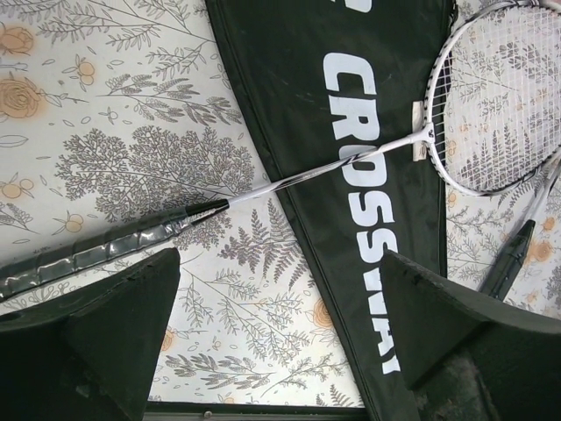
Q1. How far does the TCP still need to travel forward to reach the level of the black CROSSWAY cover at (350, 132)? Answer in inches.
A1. 7.6 inches

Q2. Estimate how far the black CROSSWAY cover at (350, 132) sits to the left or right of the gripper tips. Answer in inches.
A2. Right: 2.6 inches

